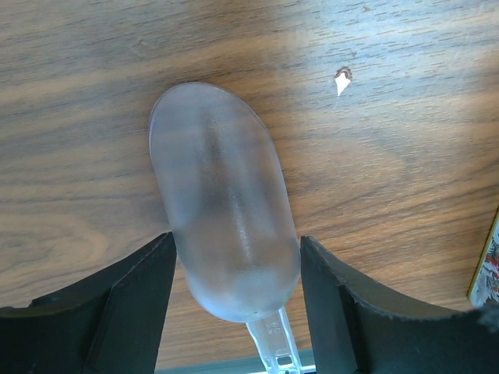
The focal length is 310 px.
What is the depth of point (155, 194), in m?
0.147
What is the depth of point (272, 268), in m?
0.131
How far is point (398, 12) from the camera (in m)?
0.105
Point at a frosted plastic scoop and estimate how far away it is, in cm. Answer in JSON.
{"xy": [214, 156], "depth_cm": 11.9}
